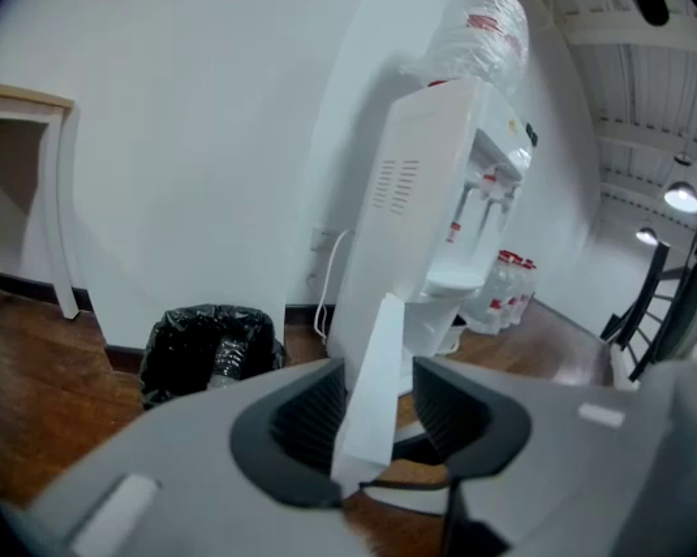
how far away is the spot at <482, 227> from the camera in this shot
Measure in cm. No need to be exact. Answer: Roughly 39 cm.
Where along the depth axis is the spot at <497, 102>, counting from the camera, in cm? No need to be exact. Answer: About 21 cm from the camera.
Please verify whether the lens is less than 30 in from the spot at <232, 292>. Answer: yes
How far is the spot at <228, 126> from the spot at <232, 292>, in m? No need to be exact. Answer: ~0.32 m
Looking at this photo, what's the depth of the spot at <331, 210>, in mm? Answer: 629 mm or so.
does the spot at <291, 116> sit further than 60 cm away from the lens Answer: no
